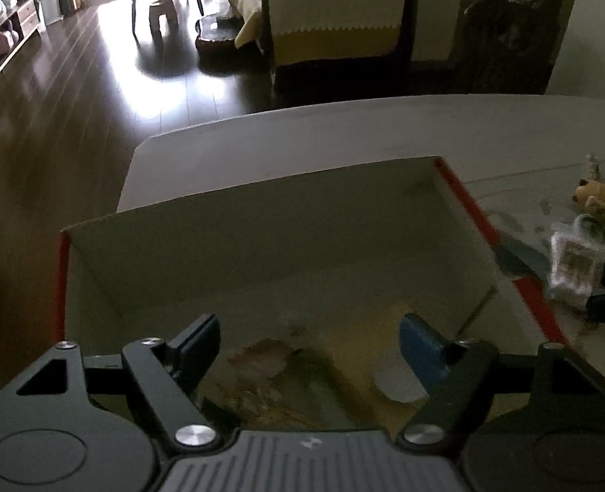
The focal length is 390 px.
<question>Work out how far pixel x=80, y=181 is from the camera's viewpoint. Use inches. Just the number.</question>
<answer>58.6</answer>
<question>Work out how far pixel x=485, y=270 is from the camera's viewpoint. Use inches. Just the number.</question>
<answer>9.5</answer>
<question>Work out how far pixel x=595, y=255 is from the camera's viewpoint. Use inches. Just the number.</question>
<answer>12.3</answer>
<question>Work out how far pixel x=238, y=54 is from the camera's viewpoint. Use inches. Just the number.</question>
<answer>86.4</answer>
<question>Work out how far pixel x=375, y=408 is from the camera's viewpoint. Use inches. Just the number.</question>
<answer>9.0</answer>
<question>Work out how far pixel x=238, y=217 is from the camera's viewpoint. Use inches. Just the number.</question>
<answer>10.6</answer>
